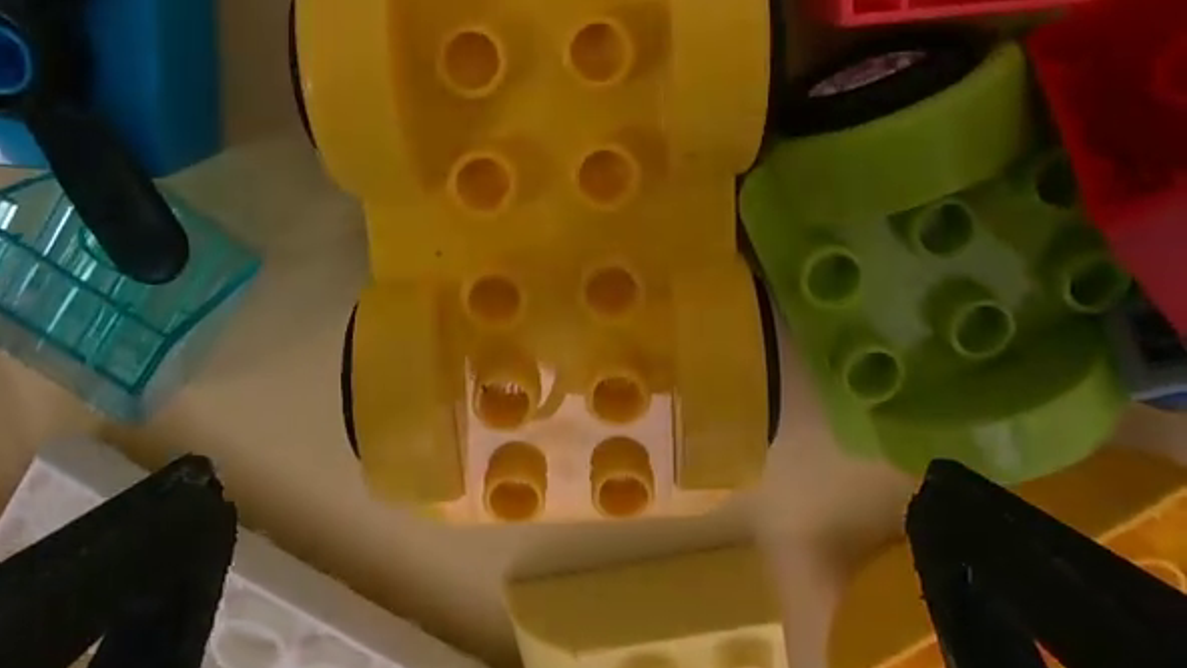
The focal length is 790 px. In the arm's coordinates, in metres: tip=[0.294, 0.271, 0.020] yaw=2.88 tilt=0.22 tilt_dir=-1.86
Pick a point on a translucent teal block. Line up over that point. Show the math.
Translucent teal block: at (77, 311)
Spot straight below the gripper: (565, 421)
Gap right in the image ≈ -0.067 m
Gap up in the image ≈ 0.018 m
Image right, in the arm's axes = (cos(yaw), sin(yaw)) = (cos(2.88), sin(2.88)) = (-0.966, 0.259)
Image up, in the arm's axes = (-sin(yaw), cos(yaw)) = (-0.259, -0.966)
Move = gap right * image right + gap up * image up = -0.067 * (-0.966, 0.259) + 0.018 * (-0.259, -0.966) = (0.060, -0.035) m
New position = tip + move = (0.294, 0.271) + (0.060, -0.035) = (0.354, 0.236) m
Distance to move = sqrt(0.060^2 + (-0.035)^2) = 0.069 m
Lined up already (within 0.02 m)? 0.069 >= 0.02, so no
